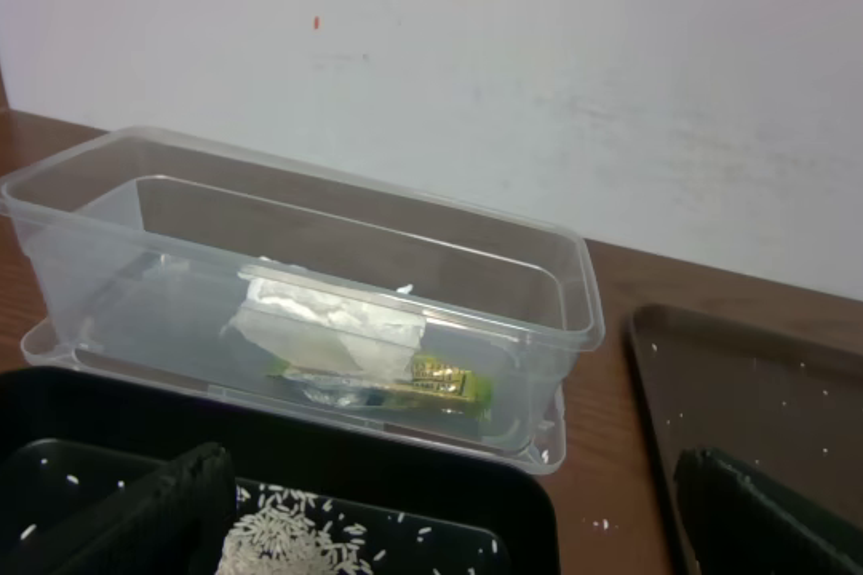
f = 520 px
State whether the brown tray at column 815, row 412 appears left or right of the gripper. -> right
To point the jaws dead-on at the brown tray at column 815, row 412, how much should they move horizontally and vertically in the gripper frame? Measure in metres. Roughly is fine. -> right by 0.29 m / down by 0.20 m
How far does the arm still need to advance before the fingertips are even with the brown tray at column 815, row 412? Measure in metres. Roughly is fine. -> 0.26 m
